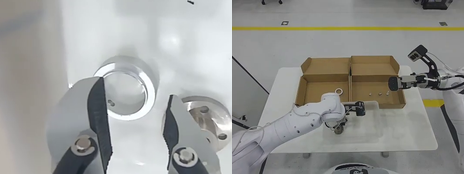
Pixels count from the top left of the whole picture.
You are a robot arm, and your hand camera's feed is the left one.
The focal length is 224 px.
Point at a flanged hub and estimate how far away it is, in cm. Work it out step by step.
Location: (211, 123)
Opposite edges: (198, 96), (229, 141)
Span in pixels = √((229 - 198)² + (141 - 96)²) = 55 px
Physical span ≈ 4.4 cm
Depth = focal length × physical span / span in pixels = 224 × 4.4 / 55 = 17.9 cm
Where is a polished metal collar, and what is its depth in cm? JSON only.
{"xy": [144, 77], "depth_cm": 15.7}
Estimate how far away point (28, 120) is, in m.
0.158
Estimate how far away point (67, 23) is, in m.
0.159
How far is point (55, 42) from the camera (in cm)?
16.5
